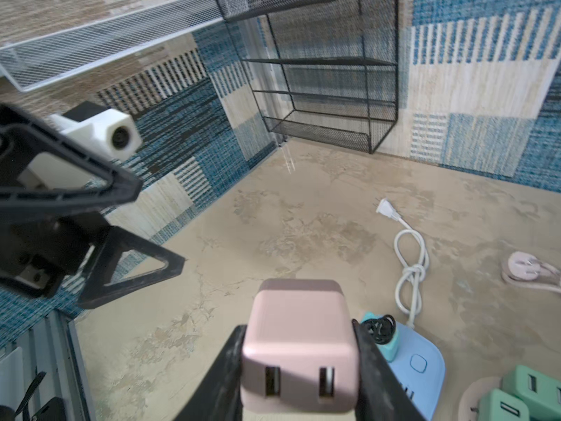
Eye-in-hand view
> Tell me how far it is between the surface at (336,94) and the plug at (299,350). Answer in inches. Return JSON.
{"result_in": 24.7}
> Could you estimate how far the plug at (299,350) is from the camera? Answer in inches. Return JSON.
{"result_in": 3.0}
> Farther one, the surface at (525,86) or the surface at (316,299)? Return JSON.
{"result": "surface at (525,86)"}
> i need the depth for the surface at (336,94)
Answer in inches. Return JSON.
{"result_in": 23.5}
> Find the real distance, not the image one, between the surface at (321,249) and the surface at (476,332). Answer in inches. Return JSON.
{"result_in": 9.7}
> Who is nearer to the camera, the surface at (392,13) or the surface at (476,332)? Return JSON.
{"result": "surface at (476,332)"}
